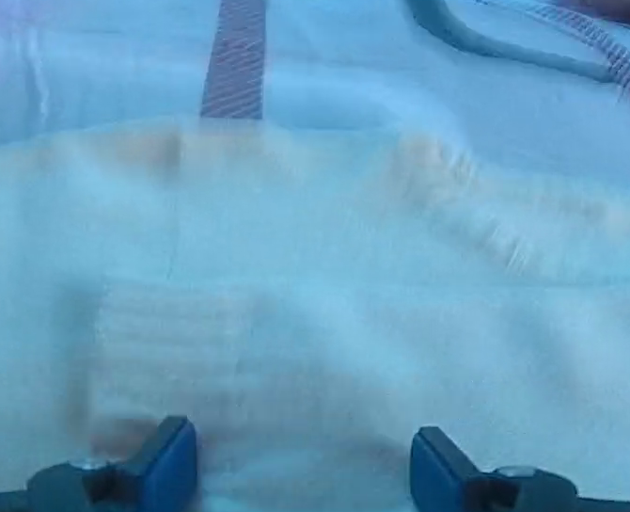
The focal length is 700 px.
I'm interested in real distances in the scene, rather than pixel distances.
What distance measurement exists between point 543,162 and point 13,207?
0.22m

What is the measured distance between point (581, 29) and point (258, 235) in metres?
0.32

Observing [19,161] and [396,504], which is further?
[19,161]

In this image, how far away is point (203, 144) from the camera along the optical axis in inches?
9.81

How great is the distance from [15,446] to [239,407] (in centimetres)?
5.5

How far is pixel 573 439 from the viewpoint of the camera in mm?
178

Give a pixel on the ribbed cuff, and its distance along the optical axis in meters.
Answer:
(172,350), 0.176 meters

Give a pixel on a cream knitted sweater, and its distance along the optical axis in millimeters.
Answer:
(417,314), 203 millimeters

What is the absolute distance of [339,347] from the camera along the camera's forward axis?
0.19 meters

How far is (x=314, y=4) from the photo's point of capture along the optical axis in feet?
1.24

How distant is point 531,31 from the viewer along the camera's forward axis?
1.334ft

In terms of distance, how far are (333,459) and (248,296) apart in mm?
56

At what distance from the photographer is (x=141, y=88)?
0.931 ft

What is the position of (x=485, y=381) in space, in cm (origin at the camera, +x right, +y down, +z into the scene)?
(4.7, 3.5, 18.8)

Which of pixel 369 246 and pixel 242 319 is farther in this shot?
pixel 369 246

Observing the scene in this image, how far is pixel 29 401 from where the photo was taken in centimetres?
15.4

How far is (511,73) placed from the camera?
35.6 centimetres

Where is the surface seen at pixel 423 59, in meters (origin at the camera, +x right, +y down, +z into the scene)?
(0.056, -0.101, 0.349)

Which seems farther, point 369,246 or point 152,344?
point 369,246
